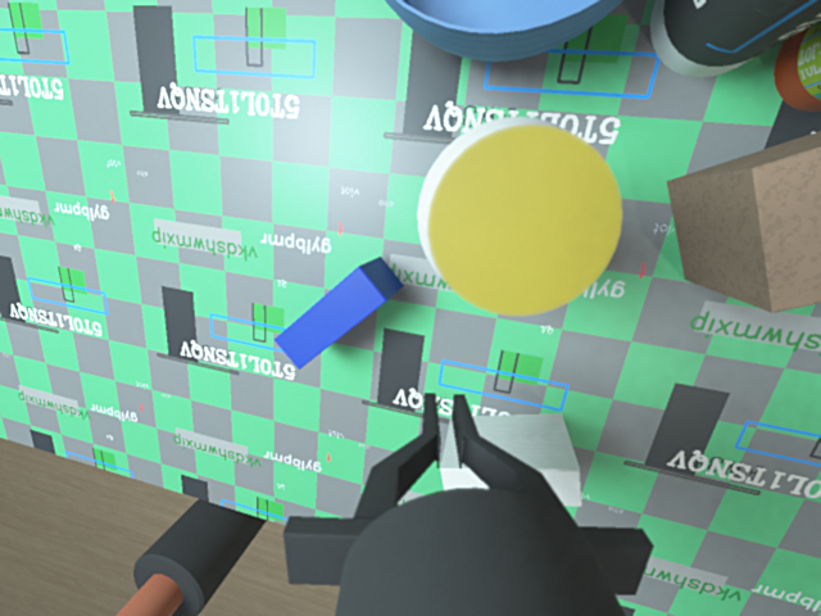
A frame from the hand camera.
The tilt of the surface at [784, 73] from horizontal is 90 degrees.
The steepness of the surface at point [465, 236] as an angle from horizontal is 0 degrees.
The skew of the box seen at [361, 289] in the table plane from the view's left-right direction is 40 degrees.
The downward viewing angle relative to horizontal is 70 degrees.
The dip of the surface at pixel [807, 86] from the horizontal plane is 89 degrees.
